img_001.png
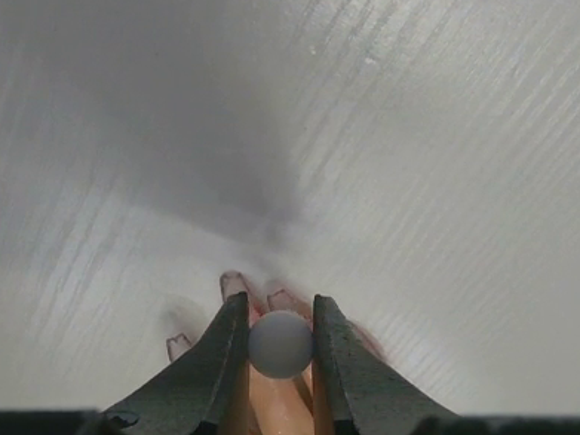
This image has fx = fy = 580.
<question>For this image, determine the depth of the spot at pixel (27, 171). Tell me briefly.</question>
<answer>Maybe 13.9 cm.</answer>
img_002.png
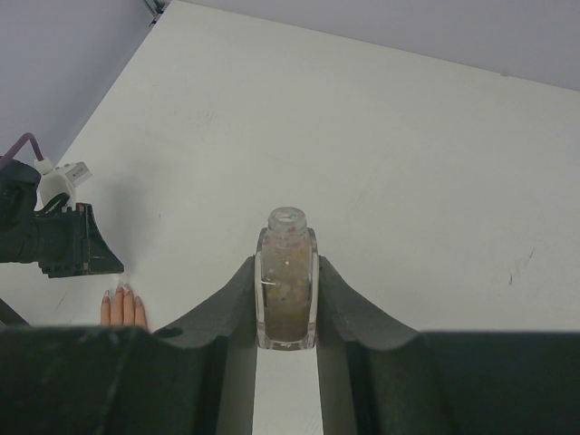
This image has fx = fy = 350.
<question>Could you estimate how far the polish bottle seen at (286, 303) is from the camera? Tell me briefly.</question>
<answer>Roughly 11.4 cm from the viewpoint.</answer>
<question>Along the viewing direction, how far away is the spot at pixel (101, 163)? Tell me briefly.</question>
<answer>That's 67.8 cm.</answer>
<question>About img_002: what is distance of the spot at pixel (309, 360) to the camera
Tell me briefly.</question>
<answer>I'd say 46.7 cm.</answer>
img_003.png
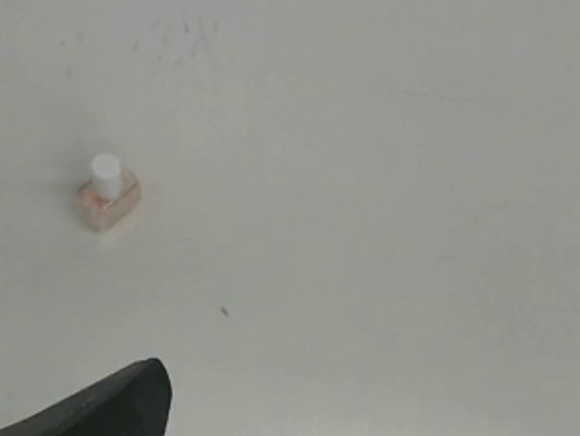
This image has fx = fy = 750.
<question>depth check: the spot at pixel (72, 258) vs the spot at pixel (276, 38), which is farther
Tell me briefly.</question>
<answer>The spot at pixel (276, 38) is the more distant one.</answer>
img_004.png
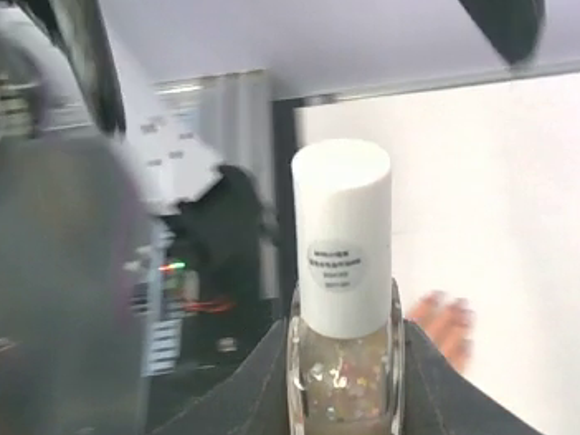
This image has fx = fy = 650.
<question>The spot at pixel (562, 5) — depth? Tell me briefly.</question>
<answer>That's 79.3 cm.</answer>
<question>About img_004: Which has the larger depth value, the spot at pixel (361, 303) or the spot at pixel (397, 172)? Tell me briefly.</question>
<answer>The spot at pixel (397, 172) lies farther out.</answer>
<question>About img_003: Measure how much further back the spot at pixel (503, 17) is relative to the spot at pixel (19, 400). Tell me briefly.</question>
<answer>Just about 16.6 cm.</answer>
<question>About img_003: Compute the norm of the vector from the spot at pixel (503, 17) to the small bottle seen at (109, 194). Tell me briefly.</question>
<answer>Around 34.9 cm.</answer>
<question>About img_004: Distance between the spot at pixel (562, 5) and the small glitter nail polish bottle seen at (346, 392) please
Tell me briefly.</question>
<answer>It comes to 82.0 cm.</answer>
